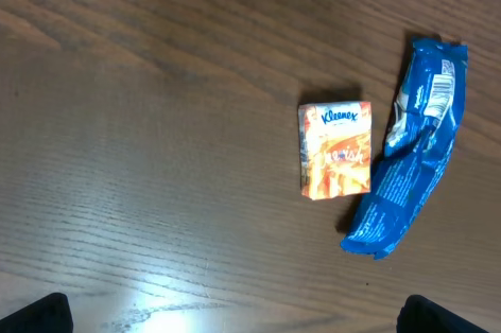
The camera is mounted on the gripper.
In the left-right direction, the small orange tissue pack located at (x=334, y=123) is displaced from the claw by 78mm to the right.
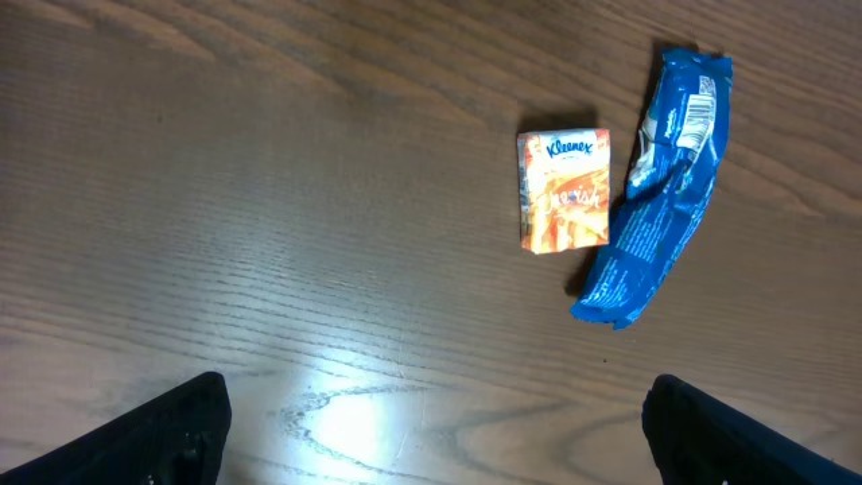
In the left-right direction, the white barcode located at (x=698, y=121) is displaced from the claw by 166mm to the right.
